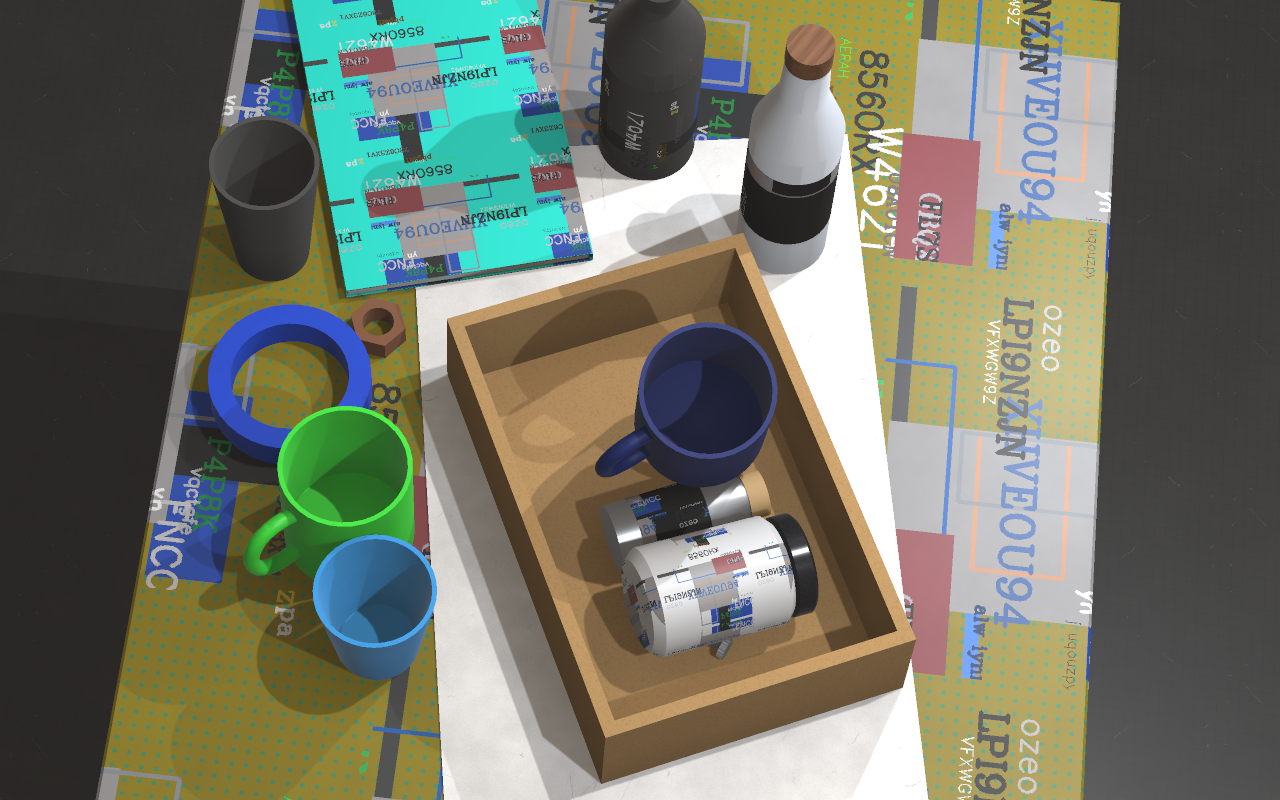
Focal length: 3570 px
[request] I'd like the distance from the camera to the jar at pixel (719, 583).
(A) 217 centimeters
(B) 386 centimeters
[reply] (A) 217 centimeters
[request] Camera distance of the point at (759, 287)?
(A) 370 centimeters
(B) 227 centimeters
(C) 140 centimeters
[reply] (B) 227 centimeters
[request] how far away is the mug at pixel (699, 407) from the camera in this shot
(A) 404 centimeters
(B) 224 centimeters
(C) 125 centimeters
(D) 726 centimeters
[reply] (B) 224 centimeters
[request] How much distance separates the camera from the point at (296, 481)?
(A) 225 centimeters
(B) 74 centimeters
(C) 129 centimeters
[reply] (A) 225 centimeters
[request] Find the distance between the bottle at pixel (793, 158) and the camera.
(A) 366 centimeters
(B) 224 centimeters
[reply] (B) 224 centimeters
[request] What distance separates the point at (683, 425) from the camera?
(A) 224 centimeters
(B) 1411 centimeters
(C) 764 centimeters
(D) 414 centimeters
[reply] (A) 224 centimeters
[request] depth from camera for the point at (625, 148)
(A) 420 centimeters
(B) 236 centimeters
[reply] (B) 236 centimeters
[request] How far is the point at (653, 104) from me, looking through this camera?
(A) 231 centimeters
(B) 131 centimeters
[reply] (A) 231 centimeters
